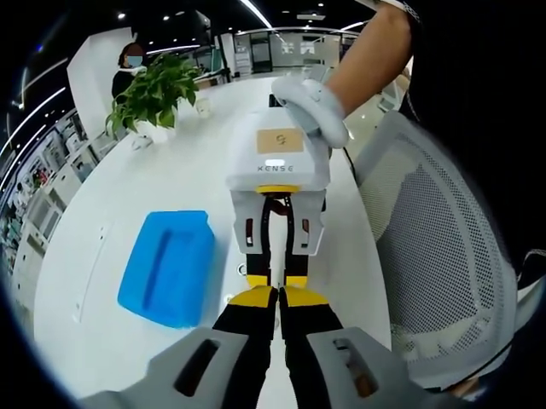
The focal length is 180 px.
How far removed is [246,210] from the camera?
6.33 inches

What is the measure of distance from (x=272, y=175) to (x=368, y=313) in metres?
0.212

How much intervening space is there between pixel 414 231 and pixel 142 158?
795mm

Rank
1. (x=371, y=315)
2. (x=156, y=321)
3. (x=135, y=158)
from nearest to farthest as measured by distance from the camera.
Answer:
(x=156, y=321)
(x=371, y=315)
(x=135, y=158)

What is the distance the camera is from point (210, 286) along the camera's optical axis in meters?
0.221

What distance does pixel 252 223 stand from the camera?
162 mm

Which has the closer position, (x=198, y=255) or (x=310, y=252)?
(x=310, y=252)

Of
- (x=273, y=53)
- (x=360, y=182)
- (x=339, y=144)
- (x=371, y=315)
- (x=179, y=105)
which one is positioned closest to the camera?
(x=339, y=144)

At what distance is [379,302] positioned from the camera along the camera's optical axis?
183 millimetres

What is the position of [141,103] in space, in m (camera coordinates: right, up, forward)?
(-0.435, 0.329, 0.390)

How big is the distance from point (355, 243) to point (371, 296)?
8.7 centimetres

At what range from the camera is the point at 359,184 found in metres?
0.356

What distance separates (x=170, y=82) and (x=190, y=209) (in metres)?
0.457

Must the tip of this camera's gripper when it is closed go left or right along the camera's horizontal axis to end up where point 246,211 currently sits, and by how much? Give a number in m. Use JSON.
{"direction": "left", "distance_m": 0.029}

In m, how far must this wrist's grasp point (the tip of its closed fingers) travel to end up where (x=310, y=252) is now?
0.054

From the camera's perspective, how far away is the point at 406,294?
0.584ft

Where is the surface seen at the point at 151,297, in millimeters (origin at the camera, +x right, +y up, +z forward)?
(-191, -144, 200)

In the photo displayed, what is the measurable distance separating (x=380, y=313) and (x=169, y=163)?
0.596 m

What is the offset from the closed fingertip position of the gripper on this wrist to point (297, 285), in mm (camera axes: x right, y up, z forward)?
(18, -19, 43)

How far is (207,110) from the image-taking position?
67.7 centimetres

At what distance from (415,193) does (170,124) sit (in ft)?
2.232

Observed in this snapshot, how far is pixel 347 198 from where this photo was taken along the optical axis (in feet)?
1.005

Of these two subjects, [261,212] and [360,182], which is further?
[360,182]

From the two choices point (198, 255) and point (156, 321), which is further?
point (198, 255)

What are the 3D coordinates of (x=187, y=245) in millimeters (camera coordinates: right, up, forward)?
(-144, -68, 264)

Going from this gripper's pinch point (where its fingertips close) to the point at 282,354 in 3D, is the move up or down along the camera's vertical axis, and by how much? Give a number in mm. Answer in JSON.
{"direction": "down", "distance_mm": 116}

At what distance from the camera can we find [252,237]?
16.2cm
